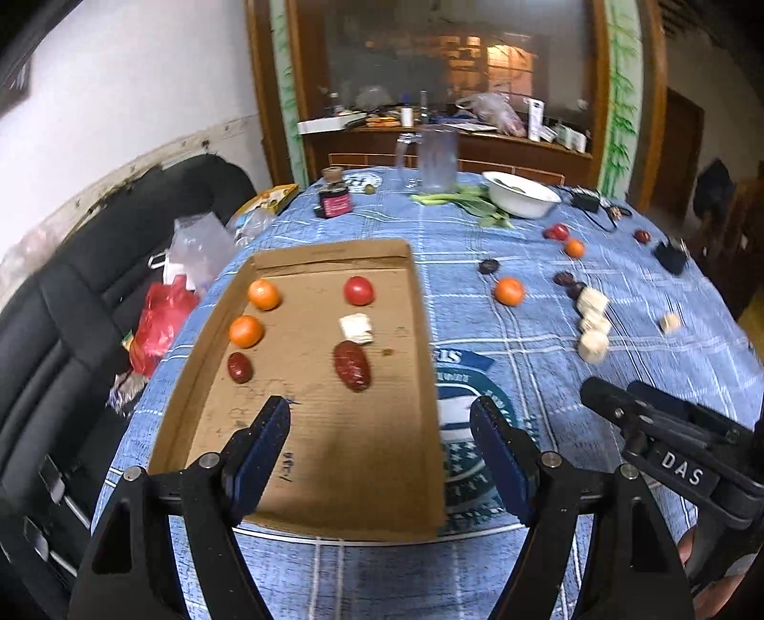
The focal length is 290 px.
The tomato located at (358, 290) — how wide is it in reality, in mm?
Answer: 32 millimetres
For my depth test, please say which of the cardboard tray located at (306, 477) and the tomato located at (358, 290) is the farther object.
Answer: the tomato
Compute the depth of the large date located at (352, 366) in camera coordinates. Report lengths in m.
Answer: 0.225 metres
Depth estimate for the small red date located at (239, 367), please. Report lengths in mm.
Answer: 236 millimetres
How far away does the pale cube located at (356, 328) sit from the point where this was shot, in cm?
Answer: 25.2 centimetres
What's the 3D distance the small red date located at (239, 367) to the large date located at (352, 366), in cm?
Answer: 10.4 centimetres
